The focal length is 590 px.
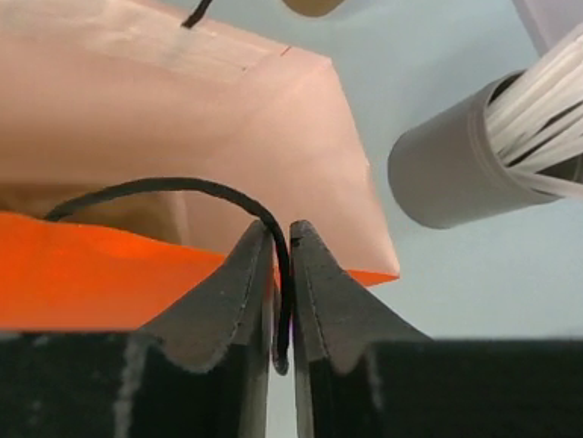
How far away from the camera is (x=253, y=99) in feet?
1.06

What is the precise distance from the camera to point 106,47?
10.71 inches

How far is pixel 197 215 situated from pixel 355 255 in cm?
19.6

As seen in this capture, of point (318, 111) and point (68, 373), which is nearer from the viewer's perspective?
point (68, 373)

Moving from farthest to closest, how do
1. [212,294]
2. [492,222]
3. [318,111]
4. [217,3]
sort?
[492,222]
[217,3]
[318,111]
[212,294]

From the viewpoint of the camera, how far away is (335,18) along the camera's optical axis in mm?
584

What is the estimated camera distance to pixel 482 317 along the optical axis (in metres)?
0.58

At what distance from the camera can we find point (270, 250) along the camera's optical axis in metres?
0.13

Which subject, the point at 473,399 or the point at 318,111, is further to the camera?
the point at 318,111

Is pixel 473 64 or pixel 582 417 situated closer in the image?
pixel 582 417

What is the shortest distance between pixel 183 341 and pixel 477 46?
0.63 m

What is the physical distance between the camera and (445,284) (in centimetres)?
57.4

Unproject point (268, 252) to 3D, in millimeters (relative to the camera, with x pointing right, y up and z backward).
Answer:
(-5, -7, -124)

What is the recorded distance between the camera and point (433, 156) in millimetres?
500

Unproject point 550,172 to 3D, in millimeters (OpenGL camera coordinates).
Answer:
(216, 39, -492)

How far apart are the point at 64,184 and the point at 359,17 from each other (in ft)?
1.17

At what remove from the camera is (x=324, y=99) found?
11.84 inches

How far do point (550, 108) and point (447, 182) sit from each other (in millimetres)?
100

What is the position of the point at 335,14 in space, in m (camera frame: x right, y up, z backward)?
(0.044, 0.207, -0.585)

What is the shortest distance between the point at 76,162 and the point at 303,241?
27.3 centimetres

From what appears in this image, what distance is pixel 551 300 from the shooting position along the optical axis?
609mm

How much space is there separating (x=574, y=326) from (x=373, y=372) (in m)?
0.65

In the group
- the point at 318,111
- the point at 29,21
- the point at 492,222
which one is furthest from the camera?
the point at 492,222
